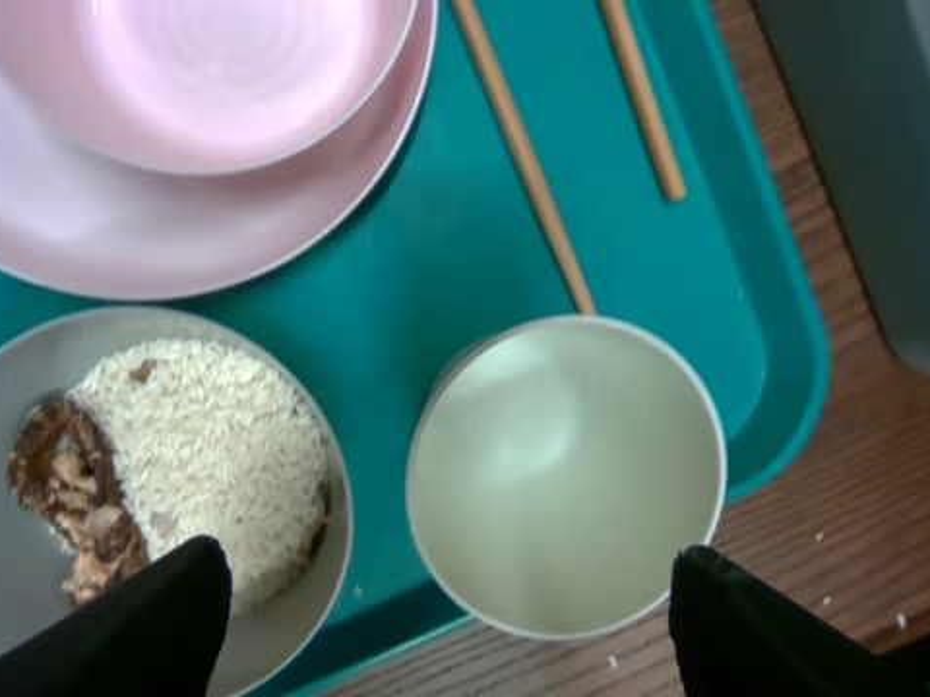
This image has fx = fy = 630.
**Which half of a non-mirrored copy of this photo contains the part of the pale pink plate at column 95, row 229, right or left?**
Left

**Which half of the frame is the worse place to drop a tool that must not touch the part of the pale pink plate at column 95, row 229, left or right?**
Left

